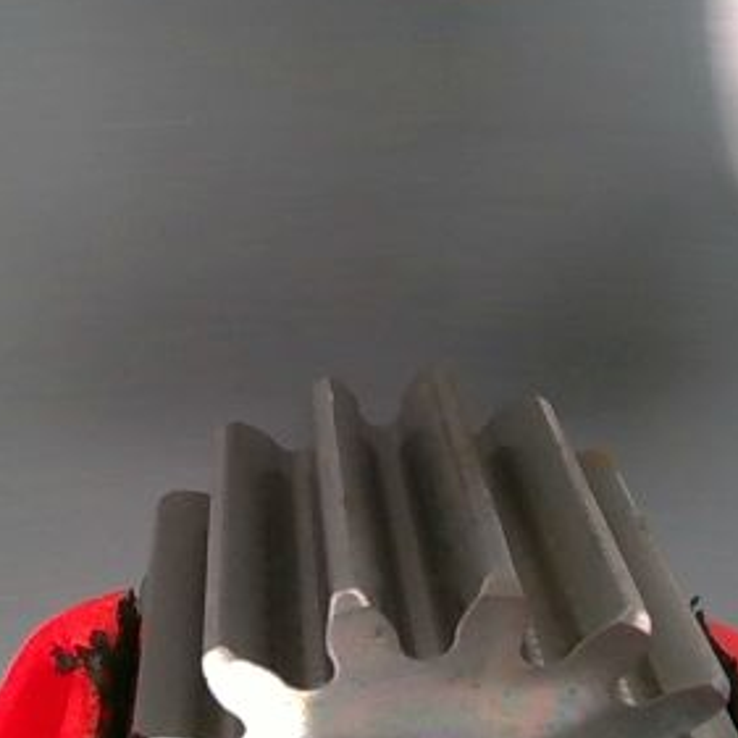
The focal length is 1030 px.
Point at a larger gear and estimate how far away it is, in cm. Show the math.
Pixel: (429, 710)
Edge pixels: (142, 665), (724, 708)
Size in the image = √((724 − 142)² + (708 − 665)²) = 584 px
True size ≈ 4.3 cm
Depth = focal length × true size / size in the image = 1030 × 4.3 / 584 = 7.6 cm
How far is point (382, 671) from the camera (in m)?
0.07
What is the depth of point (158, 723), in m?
0.07
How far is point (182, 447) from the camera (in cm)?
15.4
